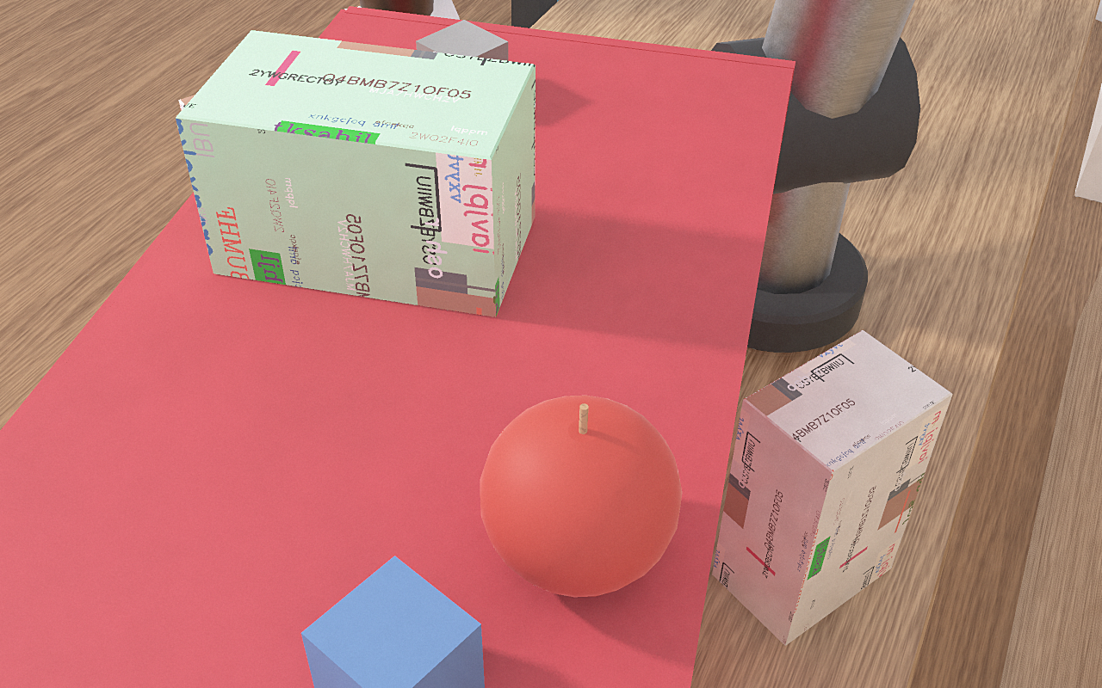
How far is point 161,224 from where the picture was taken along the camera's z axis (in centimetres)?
224.8

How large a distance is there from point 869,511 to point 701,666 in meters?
0.13

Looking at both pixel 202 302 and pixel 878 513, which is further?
pixel 878 513

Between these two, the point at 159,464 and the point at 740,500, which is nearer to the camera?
the point at 159,464

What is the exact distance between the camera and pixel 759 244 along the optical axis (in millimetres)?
492

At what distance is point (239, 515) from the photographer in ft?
1.25

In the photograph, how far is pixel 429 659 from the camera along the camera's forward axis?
30.3 centimetres

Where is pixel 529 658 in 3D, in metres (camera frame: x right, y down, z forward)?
(-0.007, 0.094, 0.342)

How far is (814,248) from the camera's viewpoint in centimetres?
79.9

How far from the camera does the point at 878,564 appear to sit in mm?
670

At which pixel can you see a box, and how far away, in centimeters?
(825, 482), 55.5 centimeters

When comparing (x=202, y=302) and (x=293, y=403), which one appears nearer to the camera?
(x=293, y=403)

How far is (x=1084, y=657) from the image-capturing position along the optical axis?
1053mm

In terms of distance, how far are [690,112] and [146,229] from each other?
1.88 metres

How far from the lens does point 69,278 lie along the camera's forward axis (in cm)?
212.5

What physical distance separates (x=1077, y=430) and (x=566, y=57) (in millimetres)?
1255

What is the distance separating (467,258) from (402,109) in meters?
0.06

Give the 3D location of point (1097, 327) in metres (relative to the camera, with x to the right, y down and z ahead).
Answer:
(0.838, -0.026, 1.757)
